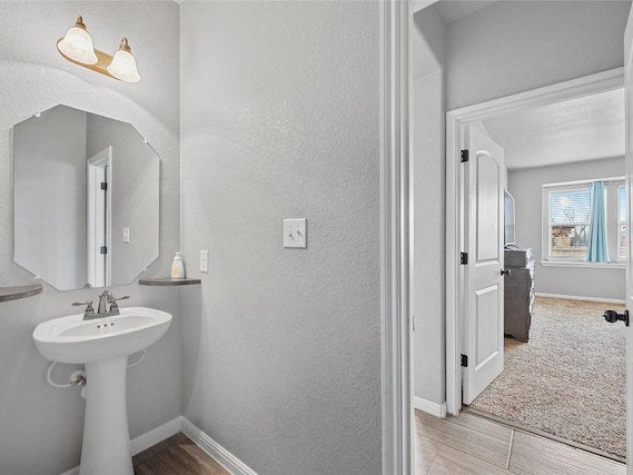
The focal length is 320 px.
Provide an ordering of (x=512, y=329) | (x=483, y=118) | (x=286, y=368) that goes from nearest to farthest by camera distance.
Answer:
(x=286, y=368)
(x=483, y=118)
(x=512, y=329)

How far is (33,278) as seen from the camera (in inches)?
54.9

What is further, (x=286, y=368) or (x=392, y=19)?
(x=286, y=368)

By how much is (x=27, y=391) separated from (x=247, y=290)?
3.38 feet

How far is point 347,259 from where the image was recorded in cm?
121

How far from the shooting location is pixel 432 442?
1924 mm

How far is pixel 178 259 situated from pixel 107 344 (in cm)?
67

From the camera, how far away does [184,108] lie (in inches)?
74.4

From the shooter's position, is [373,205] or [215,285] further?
[215,285]

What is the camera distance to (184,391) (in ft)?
6.30

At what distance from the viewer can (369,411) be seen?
1.16m

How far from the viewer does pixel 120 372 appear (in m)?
1.44

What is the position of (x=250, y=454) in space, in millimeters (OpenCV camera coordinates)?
(-312, 1028, 1531)

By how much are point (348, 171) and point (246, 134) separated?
24.3 inches

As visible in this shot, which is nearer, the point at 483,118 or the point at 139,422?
the point at 139,422

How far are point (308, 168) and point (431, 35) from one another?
1468 millimetres

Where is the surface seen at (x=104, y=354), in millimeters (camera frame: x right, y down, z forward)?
(-847, 465, 1274)

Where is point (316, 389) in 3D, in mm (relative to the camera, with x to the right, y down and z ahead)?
(-1, 609, 1298)

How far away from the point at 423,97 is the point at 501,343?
211 cm

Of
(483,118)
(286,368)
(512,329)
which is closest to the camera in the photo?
(286,368)

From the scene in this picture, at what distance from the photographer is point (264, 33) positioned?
1458mm

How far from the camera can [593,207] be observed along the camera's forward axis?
19.3 ft

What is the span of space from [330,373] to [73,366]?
124 centimetres
